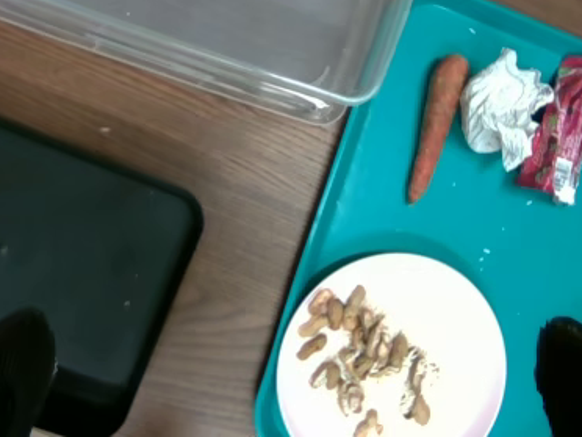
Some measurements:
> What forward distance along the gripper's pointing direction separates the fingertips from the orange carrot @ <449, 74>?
I'd say 12.9in.
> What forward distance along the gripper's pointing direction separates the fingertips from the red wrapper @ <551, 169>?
I'd say 11.9in.
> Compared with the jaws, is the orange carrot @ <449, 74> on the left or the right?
My answer: right.
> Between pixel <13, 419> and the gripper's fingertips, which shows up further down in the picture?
In the picture, pixel <13, 419> appears further down.
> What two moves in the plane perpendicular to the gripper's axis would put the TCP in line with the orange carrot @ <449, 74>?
The gripper should go 4.8in to the right and 1.9in down.
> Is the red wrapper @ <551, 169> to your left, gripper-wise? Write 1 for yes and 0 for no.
0
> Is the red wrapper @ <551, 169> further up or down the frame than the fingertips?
The red wrapper @ <551, 169> is further up in the frame.
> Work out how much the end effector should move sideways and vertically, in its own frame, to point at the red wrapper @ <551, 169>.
To center the red wrapper @ <551, 169> on the tool axis, the gripper moves 8.3in to the right and 4.8in down.
